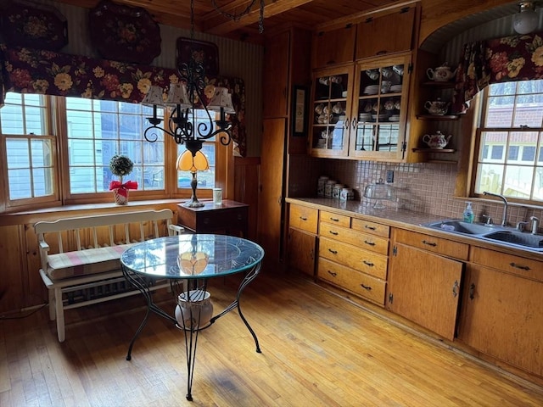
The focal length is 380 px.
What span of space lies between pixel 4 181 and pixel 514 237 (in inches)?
152

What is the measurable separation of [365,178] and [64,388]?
3038mm

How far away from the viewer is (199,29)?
12.3 ft

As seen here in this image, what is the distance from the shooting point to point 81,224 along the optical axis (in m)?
3.10

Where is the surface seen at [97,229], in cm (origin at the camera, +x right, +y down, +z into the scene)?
(-157, 23, 340)

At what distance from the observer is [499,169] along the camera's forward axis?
297 cm

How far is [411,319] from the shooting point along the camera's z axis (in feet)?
9.57

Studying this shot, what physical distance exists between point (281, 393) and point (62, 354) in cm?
150

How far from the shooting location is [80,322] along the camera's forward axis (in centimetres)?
296

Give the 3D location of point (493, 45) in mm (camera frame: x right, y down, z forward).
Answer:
(1634, -1165, 2781)

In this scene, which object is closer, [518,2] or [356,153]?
[518,2]

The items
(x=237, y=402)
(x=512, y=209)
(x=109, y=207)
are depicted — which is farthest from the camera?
(x=109, y=207)

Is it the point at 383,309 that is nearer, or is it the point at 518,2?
the point at 518,2

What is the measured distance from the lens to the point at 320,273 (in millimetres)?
3695

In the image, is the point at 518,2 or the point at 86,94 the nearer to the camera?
the point at 518,2

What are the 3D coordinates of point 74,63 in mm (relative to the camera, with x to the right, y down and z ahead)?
(-1598, -1138, 3061)

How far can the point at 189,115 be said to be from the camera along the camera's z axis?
3.98 meters

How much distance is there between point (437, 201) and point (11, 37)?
11.9ft

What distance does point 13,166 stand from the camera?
3033 millimetres

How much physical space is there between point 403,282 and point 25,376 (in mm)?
2646

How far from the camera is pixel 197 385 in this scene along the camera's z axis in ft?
7.38

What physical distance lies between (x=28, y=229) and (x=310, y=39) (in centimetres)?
313

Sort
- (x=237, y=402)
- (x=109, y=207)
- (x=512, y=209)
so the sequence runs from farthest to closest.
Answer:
(x=109, y=207) > (x=512, y=209) > (x=237, y=402)
